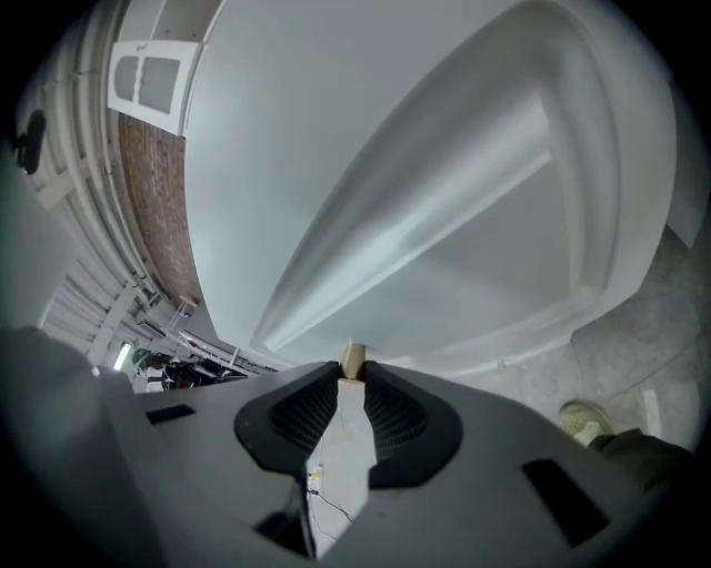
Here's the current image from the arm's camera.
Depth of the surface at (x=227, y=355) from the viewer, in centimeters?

163.0cm

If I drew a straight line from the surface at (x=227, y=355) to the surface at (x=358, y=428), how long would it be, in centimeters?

176.4cm

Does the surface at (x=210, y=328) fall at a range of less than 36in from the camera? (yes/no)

no

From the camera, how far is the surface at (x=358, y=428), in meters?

0.772m

